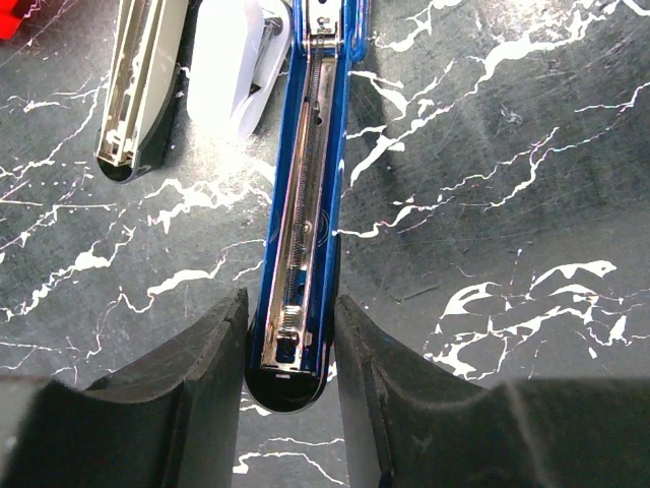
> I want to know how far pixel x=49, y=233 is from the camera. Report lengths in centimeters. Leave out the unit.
28.0
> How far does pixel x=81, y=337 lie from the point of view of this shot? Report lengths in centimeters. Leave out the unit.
30.3
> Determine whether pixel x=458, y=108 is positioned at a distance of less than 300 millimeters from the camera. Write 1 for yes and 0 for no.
1
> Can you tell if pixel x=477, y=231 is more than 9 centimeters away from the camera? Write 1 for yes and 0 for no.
1
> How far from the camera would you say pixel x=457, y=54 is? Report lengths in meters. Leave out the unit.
0.195
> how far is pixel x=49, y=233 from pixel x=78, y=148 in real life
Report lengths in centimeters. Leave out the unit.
6.7
